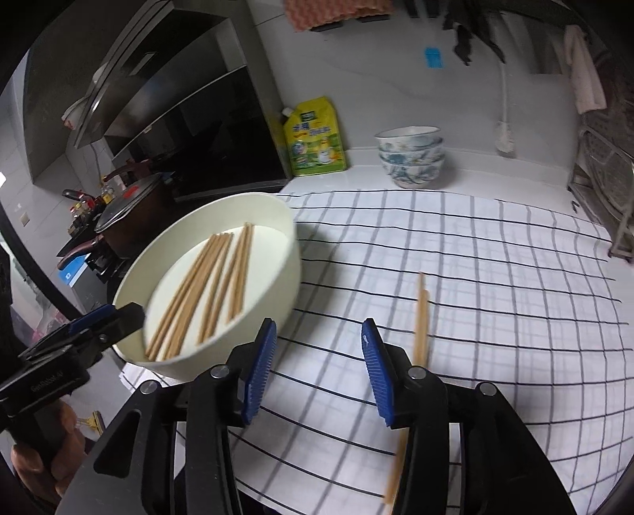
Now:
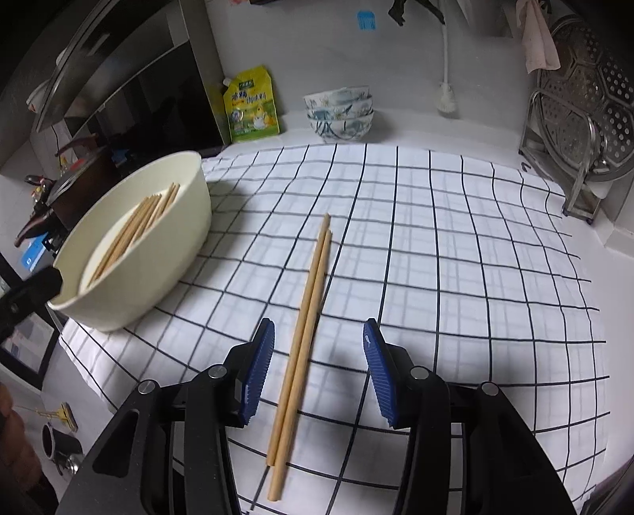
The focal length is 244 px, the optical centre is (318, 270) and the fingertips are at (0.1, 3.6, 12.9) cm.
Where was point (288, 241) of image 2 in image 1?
[387, 300]
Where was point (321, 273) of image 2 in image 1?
[424, 334]
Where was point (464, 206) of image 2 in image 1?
[530, 259]
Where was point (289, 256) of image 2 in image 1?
[392, 316]
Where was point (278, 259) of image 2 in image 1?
[381, 319]
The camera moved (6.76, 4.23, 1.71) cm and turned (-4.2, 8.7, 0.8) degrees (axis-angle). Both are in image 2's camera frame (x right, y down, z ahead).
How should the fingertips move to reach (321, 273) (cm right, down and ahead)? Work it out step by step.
Match in image 1: (424, 334)
Lens distortion: too large to triangulate
Depth by eye ~ 21.7 cm
Right of the camera = (x - centre x) * depth / focal length = (321 - 318) * 21.7 / 244 = 0.3 cm
Down from the camera = (y - centre y) * depth / focal length = (273 - 270) * 21.7 / 244 = 0.3 cm
From the fingertips = (right, down, depth) - fingertips = (0.3, 0.3, 21.7) - (0.1, 3.6, 12.9) = (0.2, -3.3, 8.8) cm
If I closed now, would that point be between the fingertips? no
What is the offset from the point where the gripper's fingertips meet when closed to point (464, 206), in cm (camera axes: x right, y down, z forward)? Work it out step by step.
Match in image 1: (530, 259)
Lens distortion: too large to triangulate
Depth by eye ~ 25.3 cm
Right of the camera ~ 17.9 cm
Down from the camera ~ -7.8 cm
From the fingertips = (right, down, depth) - fingertips = (17.9, -7.8, 25.3) - (0.1, 3.6, 12.9) = (17.8, -11.4, 12.4) cm
If I closed now, would that point be between the fingertips? no
